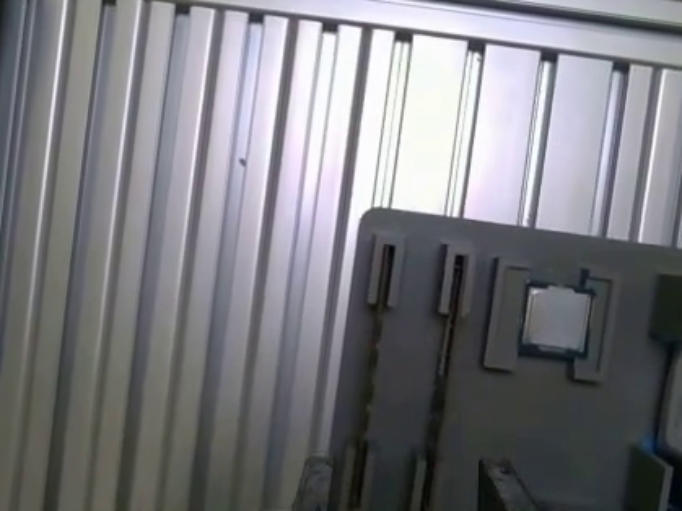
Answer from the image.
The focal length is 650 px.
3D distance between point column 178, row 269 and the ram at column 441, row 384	15.3 cm
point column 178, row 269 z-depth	34.9 cm
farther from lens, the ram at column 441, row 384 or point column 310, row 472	the ram at column 441, row 384
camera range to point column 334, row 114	34.6 cm
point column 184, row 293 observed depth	34.9 cm
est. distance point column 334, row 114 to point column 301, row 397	15.3 cm
